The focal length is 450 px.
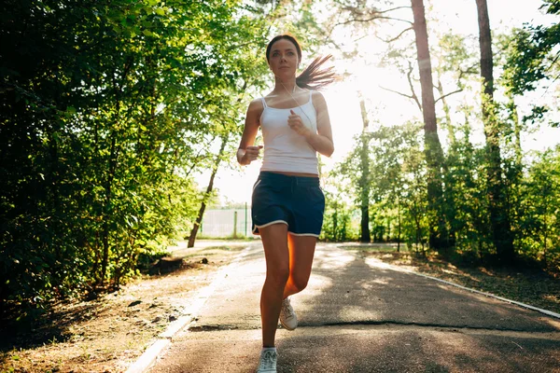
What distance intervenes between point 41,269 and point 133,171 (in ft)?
7.06

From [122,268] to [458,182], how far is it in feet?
26.9

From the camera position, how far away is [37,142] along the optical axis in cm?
411

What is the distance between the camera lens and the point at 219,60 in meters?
6.88

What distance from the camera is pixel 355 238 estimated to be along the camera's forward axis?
82.5 feet

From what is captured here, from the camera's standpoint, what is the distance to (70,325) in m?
4.97

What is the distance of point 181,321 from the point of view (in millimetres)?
4621

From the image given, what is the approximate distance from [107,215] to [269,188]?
3022mm

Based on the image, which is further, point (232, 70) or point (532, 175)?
point (532, 175)

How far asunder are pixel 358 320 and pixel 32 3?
4151 millimetres

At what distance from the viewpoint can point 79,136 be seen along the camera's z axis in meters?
5.32

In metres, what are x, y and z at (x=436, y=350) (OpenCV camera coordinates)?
(1.24, 1.30, 3.55)

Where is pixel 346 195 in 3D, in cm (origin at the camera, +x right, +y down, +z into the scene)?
(347, 46, 2325)

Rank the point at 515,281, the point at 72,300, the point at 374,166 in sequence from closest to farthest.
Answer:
the point at 72,300
the point at 515,281
the point at 374,166

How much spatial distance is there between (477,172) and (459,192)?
674 millimetres

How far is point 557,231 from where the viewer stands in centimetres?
957

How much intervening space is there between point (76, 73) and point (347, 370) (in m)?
3.53

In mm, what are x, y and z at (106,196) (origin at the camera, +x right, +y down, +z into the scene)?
(-2022, 114, 5223)

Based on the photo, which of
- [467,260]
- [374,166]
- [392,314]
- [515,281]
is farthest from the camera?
[374,166]

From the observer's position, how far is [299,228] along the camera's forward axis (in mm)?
3230

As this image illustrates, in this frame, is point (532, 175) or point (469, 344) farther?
point (532, 175)

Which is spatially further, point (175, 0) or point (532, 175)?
point (532, 175)

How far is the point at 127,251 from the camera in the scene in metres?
6.98
